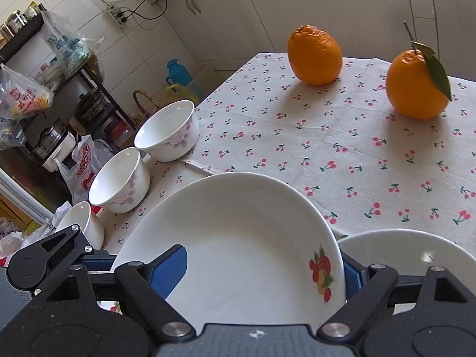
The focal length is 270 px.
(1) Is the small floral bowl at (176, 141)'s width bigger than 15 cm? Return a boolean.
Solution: False
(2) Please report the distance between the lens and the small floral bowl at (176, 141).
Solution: 37.4 cm
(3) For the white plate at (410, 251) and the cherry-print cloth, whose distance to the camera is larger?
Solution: The cherry-print cloth
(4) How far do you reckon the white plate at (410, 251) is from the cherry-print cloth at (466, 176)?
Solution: 12.2 cm
